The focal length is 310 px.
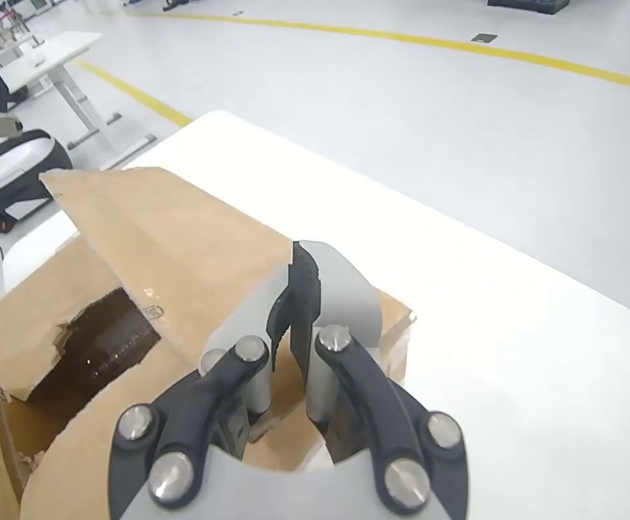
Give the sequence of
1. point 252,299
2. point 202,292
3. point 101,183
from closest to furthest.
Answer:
point 252,299 → point 202,292 → point 101,183

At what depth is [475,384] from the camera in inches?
11.37

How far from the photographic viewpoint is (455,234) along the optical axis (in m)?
0.389

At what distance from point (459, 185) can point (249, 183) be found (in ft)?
3.284

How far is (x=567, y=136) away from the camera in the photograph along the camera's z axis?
4.257 ft

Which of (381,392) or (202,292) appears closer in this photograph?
(381,392)

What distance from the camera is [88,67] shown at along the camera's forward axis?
334.4 cm

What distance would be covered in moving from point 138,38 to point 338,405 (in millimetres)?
4898

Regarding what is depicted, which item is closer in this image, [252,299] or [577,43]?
[252,299]

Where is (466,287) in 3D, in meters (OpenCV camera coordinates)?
(0.165, 0.031, 0.347)

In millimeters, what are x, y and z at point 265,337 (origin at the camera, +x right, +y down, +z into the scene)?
(-15, 23, 91)

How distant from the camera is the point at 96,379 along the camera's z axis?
32.2cm

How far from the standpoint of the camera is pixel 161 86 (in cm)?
250.0

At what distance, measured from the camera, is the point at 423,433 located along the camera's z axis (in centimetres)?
6.8

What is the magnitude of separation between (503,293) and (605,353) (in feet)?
0.328

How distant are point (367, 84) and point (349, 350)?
207.9cm

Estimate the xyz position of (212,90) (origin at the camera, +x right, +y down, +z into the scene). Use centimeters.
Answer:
(-76.4, -124.6, 224.3)

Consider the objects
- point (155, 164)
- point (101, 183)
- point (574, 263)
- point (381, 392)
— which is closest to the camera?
point (381, 392)

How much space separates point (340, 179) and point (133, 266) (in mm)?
380

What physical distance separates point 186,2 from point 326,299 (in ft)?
18.401

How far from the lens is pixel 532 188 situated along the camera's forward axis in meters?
1.184

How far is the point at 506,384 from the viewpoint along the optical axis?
283mm

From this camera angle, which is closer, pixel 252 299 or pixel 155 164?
pixel 252 299
